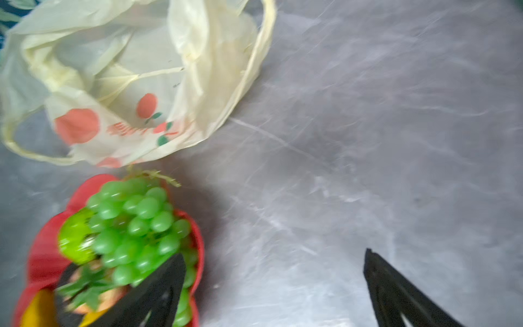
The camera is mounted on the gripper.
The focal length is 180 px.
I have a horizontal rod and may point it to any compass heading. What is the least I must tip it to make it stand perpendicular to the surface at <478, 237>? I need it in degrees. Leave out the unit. 90
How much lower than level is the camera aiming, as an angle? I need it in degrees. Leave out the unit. 70
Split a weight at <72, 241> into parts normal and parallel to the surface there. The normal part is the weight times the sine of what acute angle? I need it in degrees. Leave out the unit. 78
